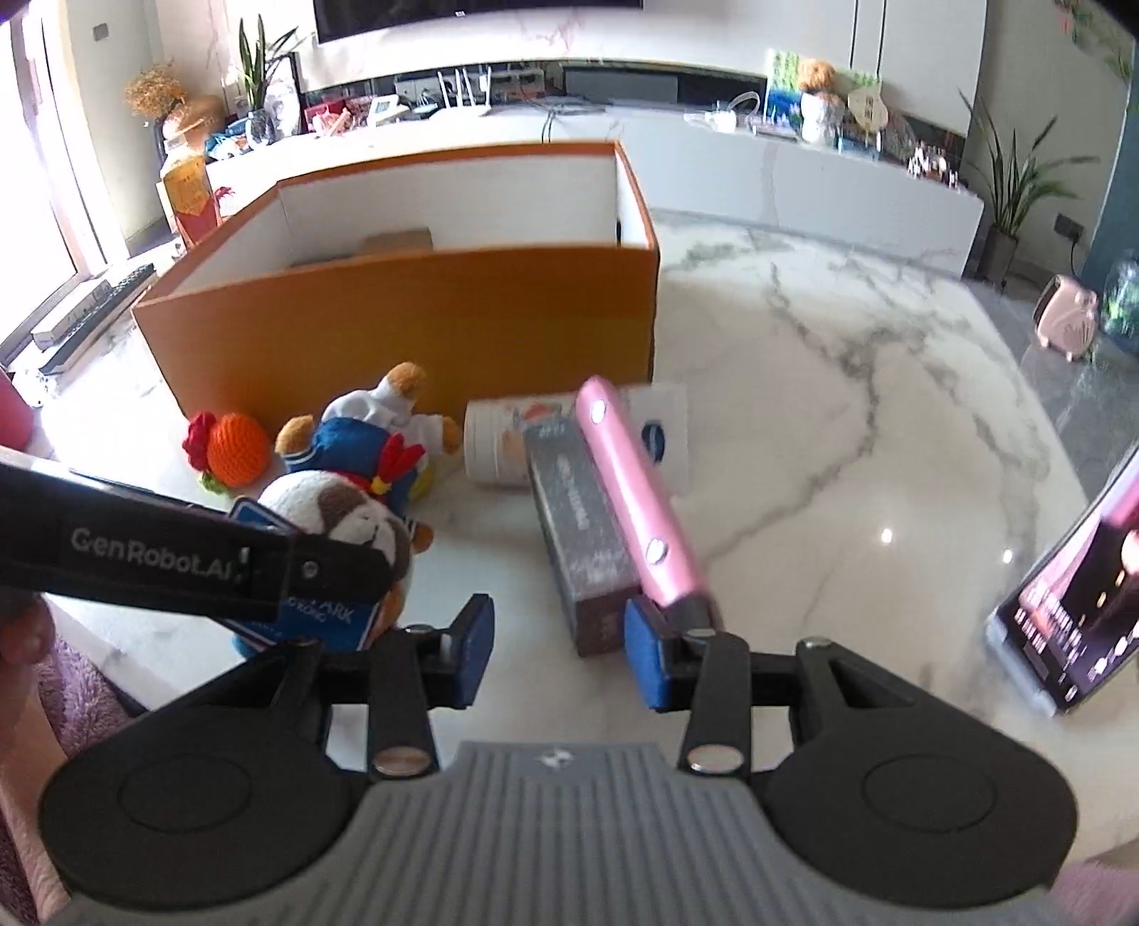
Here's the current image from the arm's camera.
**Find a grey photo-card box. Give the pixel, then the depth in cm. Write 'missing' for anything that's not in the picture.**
<581, 548>, 18 centimetres

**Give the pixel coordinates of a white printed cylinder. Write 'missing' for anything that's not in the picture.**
<497, 442>

